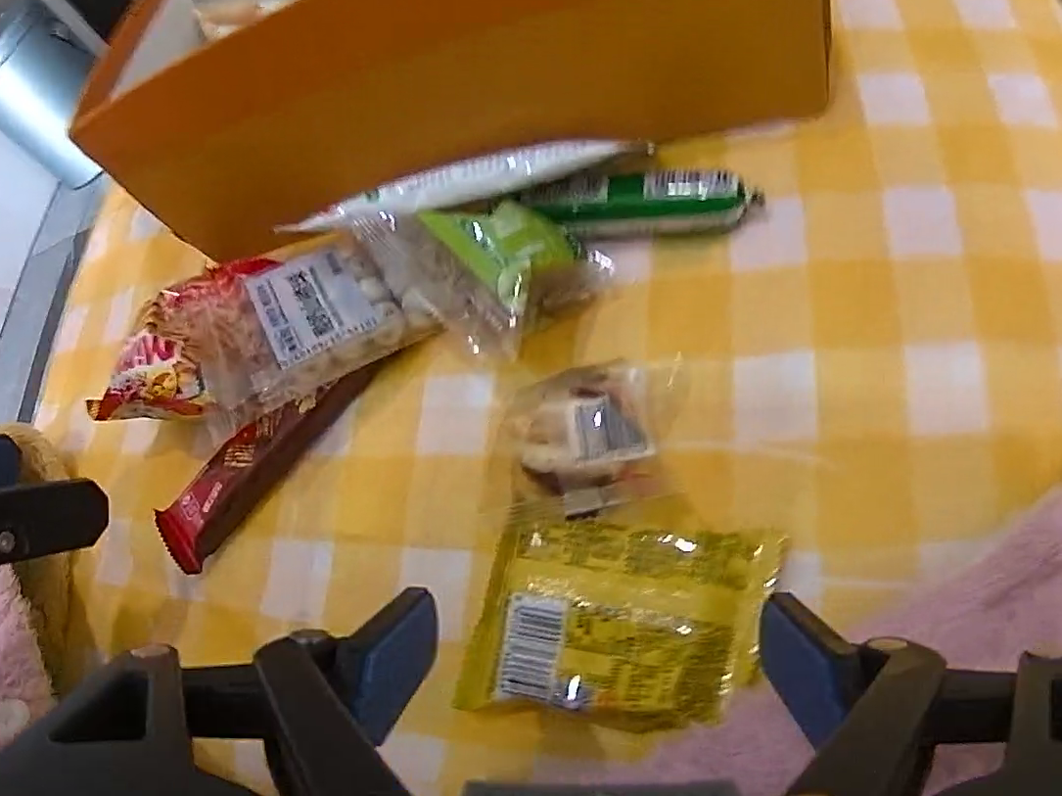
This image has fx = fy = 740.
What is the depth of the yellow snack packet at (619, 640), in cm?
21.6
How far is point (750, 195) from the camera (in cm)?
24.4
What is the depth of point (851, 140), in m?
0.25
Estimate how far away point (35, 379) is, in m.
1.01
